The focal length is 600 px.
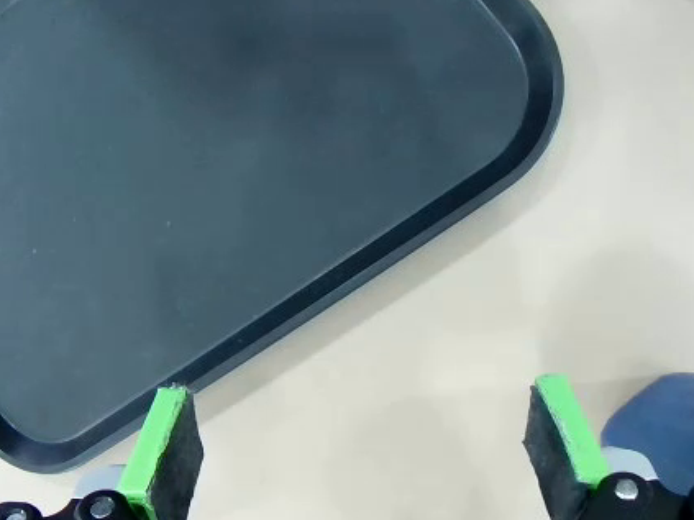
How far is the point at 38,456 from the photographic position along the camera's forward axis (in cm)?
26.0

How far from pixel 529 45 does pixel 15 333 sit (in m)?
0.29

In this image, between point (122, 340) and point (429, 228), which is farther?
point (122, 340)

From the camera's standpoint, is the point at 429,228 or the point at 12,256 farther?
the point at 12,256

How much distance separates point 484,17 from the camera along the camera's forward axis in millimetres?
255

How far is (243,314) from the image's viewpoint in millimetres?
259

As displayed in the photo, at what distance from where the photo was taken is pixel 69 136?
278mm

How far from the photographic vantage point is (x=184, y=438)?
125 millimetres

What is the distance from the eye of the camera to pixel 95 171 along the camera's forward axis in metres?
0.27

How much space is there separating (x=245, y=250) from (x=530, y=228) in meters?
0.12

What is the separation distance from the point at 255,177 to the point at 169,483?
0.17m

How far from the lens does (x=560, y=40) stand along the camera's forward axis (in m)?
0.25

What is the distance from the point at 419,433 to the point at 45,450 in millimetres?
185

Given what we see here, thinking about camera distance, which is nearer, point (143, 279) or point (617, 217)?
point (617, 217)

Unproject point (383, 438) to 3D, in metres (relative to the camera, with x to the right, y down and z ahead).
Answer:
(0.015, 0.077, 0.249)

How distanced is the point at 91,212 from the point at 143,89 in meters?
0.07

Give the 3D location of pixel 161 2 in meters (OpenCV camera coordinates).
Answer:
(-0.097, -0.132, 0.278)

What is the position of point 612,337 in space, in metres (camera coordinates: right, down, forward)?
(0.115, 0.034, 0.239)

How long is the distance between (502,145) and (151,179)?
0.533 ft

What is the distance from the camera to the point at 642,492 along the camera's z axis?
8.8 cm

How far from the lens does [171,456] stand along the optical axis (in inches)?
4.54
